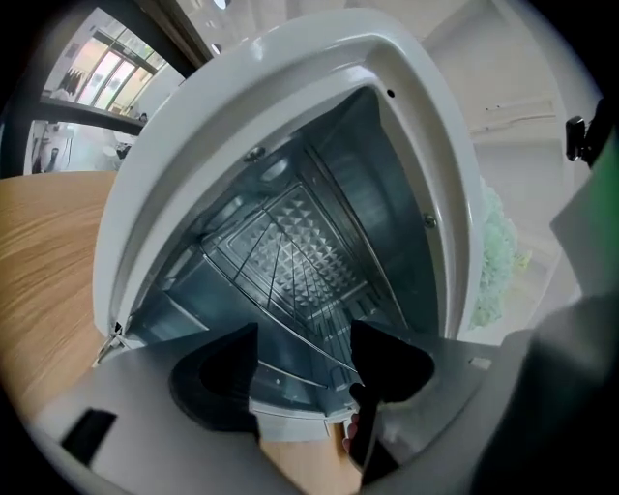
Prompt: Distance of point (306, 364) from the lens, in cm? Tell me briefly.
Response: The camera is 24.8 centimetres from point (306, 364).

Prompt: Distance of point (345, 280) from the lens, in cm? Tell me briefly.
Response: The camera is 35.5 centimetres from point (345, 280).

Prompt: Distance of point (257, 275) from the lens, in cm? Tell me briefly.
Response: The camera is 31.7 centimetres from point (257, 275).

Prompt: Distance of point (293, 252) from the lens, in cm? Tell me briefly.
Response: The camera is 31.0 centimetres from point (293, 252).

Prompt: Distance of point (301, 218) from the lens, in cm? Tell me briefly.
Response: The camera is 28.5 centimetres from point (301, 218).

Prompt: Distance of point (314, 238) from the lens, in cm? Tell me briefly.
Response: The camera is 30.3 centimetres from point (314, 238).

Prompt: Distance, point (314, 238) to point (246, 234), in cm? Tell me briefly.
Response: 14.1 centimetres

